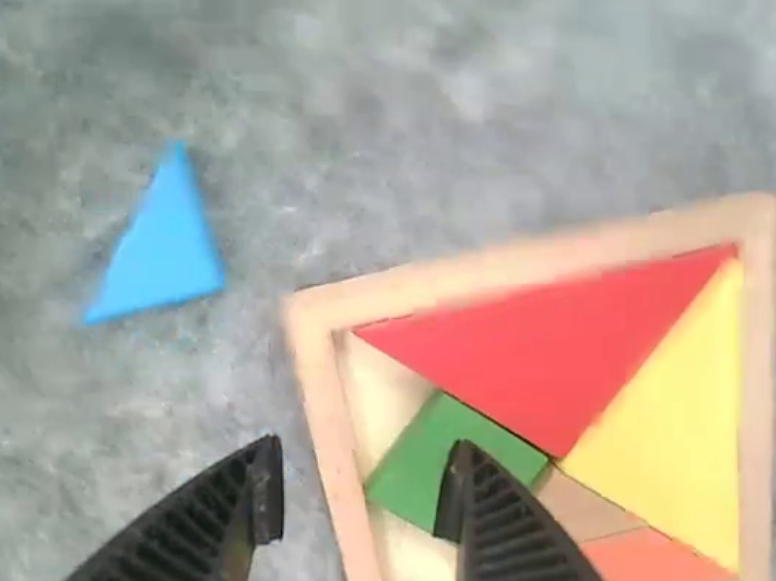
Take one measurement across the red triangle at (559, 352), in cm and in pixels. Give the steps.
Actual size ≈ 4.2 cm
Endpoints: (544, 285), (579, 436)
Size in the image = sqrt((579 - 544)^2 + (436 - 285)^2) = 155 px
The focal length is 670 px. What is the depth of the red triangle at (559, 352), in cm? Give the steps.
Distance from the camera = focal length * actual size / size in the image = 670 * 4.2 / 155 = 18.2 cm
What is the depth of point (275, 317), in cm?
17.8
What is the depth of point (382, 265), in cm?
17.5
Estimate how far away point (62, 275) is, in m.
0.17
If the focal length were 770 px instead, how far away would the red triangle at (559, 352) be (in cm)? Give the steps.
Distance from the camera = focal length * actual size / size in the image = 770 * 4.2 / 155 = 20.9 cm
